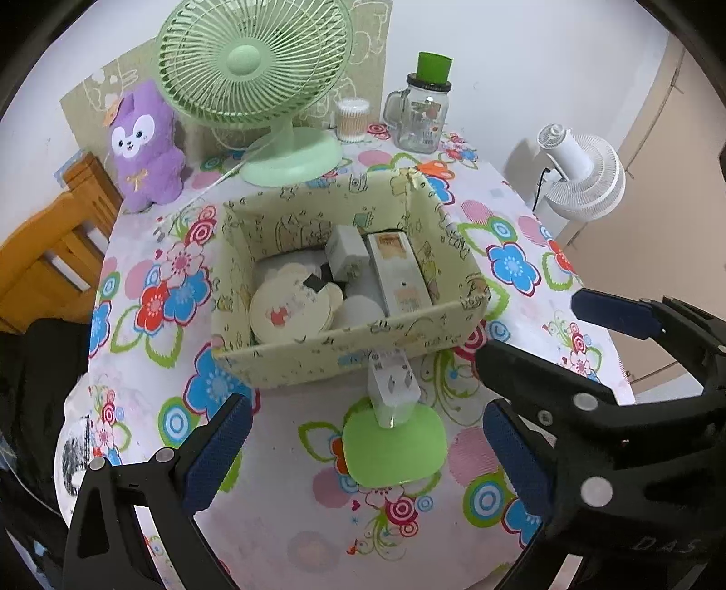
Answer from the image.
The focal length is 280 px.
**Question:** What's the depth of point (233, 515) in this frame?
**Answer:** 18.7 centimetres

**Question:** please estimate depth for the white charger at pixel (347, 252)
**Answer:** 25.4 centimetres

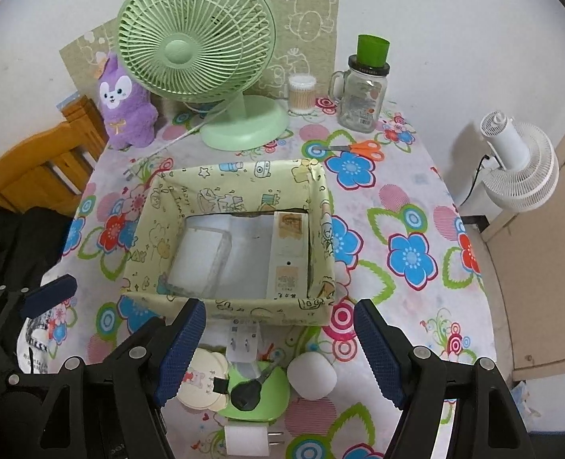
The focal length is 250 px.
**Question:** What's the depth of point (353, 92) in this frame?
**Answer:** 36.3 centimetres

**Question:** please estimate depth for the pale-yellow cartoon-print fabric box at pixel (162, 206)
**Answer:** 26.5 centimetres

